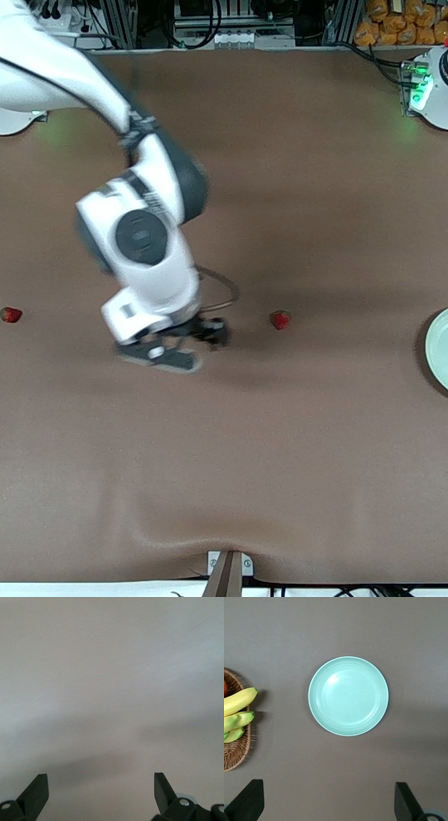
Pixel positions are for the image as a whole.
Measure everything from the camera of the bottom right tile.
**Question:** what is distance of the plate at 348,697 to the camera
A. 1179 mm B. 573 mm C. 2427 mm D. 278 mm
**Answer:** B

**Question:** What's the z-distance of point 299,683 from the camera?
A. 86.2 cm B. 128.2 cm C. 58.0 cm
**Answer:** C

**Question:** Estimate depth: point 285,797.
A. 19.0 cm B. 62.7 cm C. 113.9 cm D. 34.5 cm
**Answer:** B

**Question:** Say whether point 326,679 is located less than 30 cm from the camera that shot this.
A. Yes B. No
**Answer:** B

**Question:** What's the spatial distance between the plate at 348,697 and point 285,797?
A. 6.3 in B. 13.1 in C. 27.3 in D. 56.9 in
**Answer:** B

